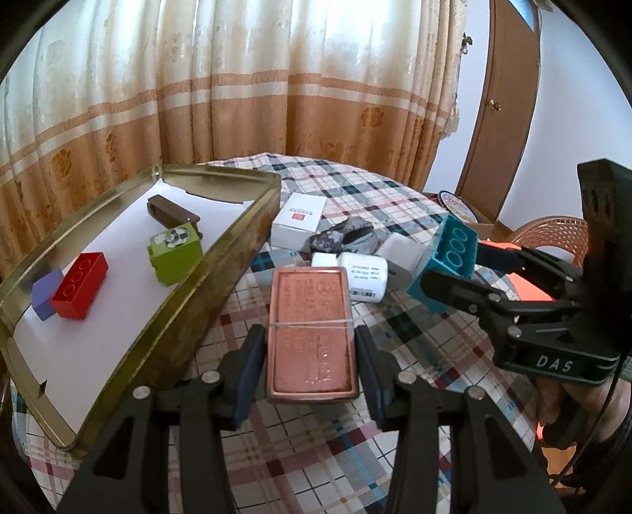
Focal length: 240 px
Looking through the camera, pixel (x=384, y=69) is about 52 centimetres away.
The image puts pixel (x=184, y=101) at a depth of 40 centimetres.
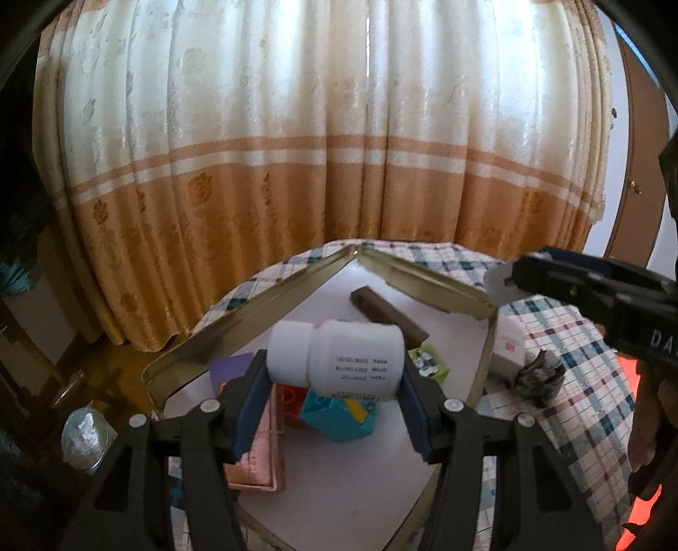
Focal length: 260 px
Looking through the camera, pixel (x=187, y=122) is about 44 centimetres away.
The image puts pixel (x=267, y=226) at a depth of 58 centimetres.
